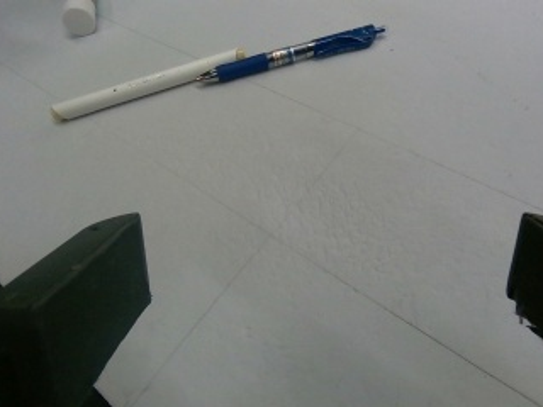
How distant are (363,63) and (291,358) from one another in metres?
0.208

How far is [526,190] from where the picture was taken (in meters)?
0.193

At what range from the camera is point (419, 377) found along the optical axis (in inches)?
6.09

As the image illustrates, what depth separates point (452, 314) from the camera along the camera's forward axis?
0.544 ft

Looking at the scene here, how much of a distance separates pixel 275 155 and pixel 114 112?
0.132 metres

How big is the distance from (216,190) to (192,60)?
0.134m

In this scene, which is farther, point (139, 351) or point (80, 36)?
point (80, 36)

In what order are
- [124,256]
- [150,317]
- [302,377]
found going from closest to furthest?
[124,256] < [302,377] < [150,317]

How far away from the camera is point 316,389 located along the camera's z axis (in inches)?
6.27

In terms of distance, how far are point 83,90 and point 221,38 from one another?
11.7cm

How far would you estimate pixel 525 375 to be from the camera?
14.8 centimetres

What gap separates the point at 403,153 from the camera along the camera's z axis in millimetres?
219

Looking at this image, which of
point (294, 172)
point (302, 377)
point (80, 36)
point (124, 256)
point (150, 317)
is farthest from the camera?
point (80, 36)

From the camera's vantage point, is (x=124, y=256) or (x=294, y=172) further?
(x=294, y=172)

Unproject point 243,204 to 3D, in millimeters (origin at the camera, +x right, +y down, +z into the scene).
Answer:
(-16, 1, 216)

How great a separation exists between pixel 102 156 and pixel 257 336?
6.44 inches

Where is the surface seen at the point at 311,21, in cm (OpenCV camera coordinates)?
(3.3, -15.1, 30.3)

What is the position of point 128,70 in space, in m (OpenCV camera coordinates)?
(-0.115, -0.107, 0.303)

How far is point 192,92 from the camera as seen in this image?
27.7cm

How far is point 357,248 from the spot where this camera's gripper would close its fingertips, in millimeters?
86

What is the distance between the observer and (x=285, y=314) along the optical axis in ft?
0.586

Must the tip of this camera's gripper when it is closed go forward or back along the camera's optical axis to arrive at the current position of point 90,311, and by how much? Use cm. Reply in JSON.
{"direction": "back", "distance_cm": 4.3}

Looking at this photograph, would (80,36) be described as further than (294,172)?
Yes

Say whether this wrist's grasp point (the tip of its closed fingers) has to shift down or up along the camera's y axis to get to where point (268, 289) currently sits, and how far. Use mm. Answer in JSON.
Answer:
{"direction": "down", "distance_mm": 35}

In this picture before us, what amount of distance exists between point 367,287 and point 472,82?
0.165 meters

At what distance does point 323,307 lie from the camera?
0.177 m

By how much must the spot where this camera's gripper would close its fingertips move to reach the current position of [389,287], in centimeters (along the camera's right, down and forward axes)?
(4.2, 3.3, 6.6)
